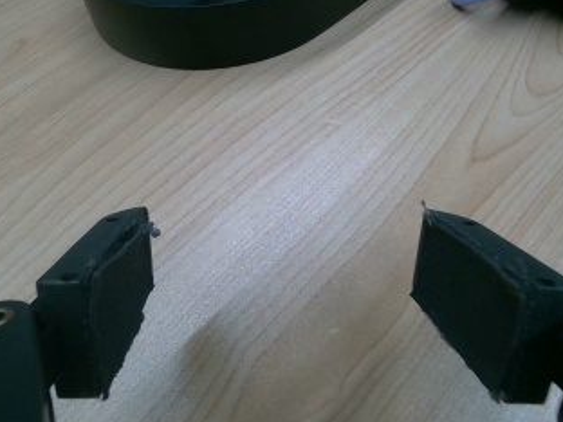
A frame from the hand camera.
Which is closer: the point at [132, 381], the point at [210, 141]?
point at [132, 381]
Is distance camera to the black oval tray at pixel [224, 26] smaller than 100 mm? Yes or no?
no
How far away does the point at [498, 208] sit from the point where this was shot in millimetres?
140
